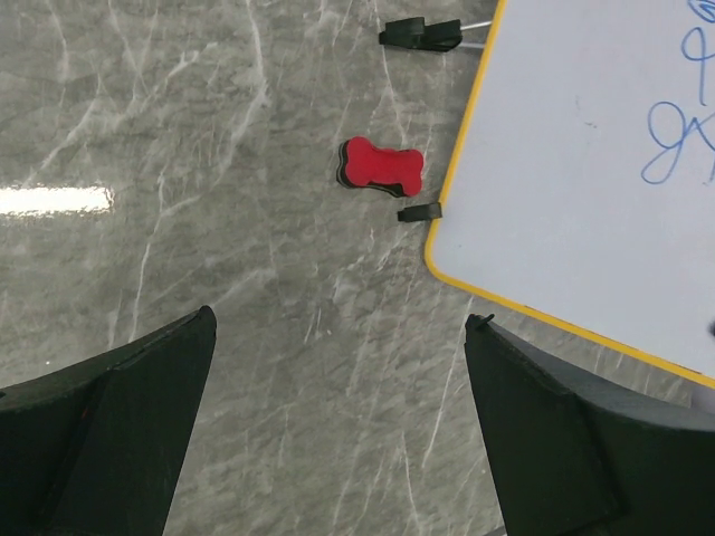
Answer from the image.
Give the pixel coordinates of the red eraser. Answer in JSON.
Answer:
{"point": [380, 168]}
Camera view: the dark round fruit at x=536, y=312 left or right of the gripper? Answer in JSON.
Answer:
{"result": null}
